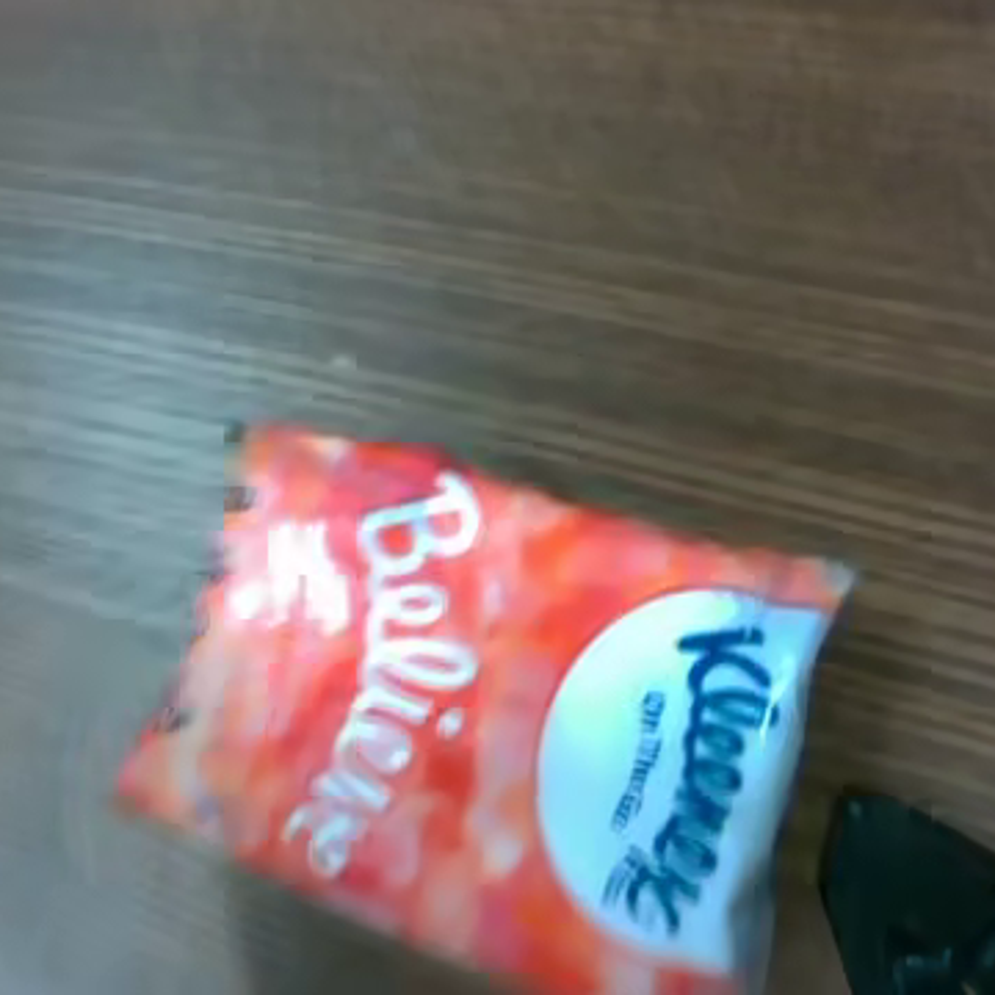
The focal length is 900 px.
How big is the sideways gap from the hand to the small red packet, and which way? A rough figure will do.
right 0.01 metres
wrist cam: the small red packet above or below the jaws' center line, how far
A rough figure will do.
up 0.01 metres
